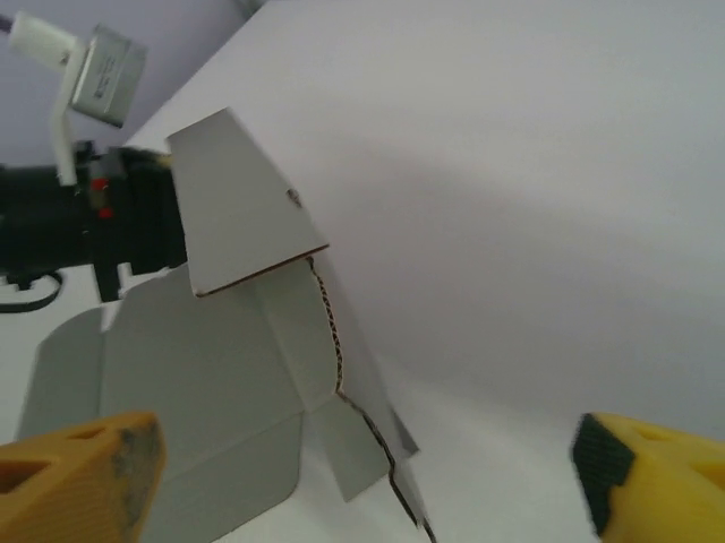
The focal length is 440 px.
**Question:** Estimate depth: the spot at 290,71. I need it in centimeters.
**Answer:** 58.7 centimeters

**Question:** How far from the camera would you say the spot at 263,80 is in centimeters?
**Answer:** 60.2 centimeters

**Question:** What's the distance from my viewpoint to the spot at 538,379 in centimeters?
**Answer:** 26.5 centimeters

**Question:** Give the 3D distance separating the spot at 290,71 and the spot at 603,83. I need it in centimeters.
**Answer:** 38.5 centimeters

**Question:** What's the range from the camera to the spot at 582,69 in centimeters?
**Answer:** 38.8 centimeters

